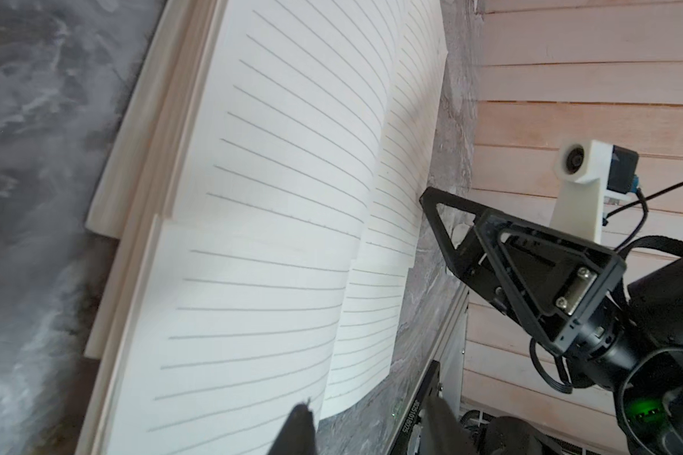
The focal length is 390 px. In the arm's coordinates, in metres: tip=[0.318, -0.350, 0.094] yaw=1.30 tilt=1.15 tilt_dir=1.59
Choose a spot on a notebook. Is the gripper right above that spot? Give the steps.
Notebook: pixel (263, 182)
Where the gripper would land: (180, 347)
Offset right in the picture ≈ 0.036 m
Offset up in the picture ≈ 0.044 m
Picture right, in the arm's axes = (cos(yaw), sin(yaw)) = (cos(1.30), sin(1.30)) = (0.267, 0.964)
Picture up, in the arm's axes = (-sin(yaw), cos(yaw)) = (-0.964, 0.267)
Move = offset right * picture right + offset up * picture up = 0.036 * (0.267, 0.964) + 0.044 * (-0.964, 0.267) = (-0.033, 0.046) m
New position = tip + move = (0.318, -0.350) + (-0.033, 0.046) = (0.285, -0.304) m
Length of the move = sqrt((-0.033)^2 + 0.046^2) = 0.057 m
Lined up (within 0.02 m)? 0.057 >= 0.02, so no
